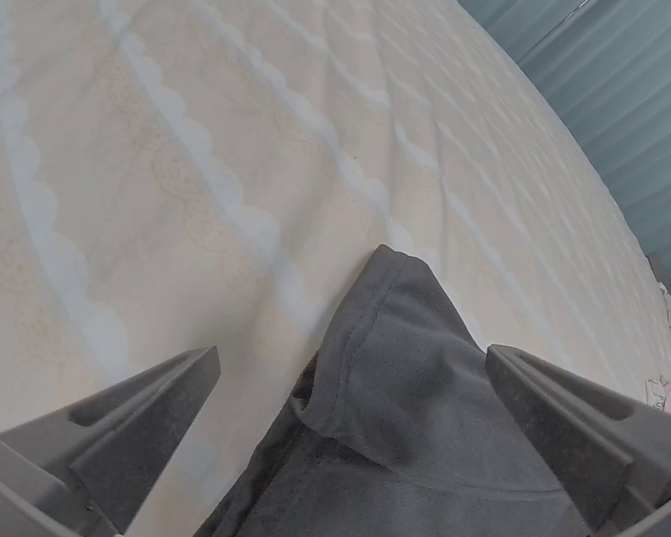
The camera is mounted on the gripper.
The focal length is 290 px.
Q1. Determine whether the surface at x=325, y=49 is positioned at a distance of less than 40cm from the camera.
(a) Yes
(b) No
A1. a

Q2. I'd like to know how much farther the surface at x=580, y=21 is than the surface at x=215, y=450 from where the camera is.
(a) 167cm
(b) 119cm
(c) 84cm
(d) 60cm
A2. d

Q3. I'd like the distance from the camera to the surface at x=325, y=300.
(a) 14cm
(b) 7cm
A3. a

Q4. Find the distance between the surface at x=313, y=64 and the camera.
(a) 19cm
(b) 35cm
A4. a

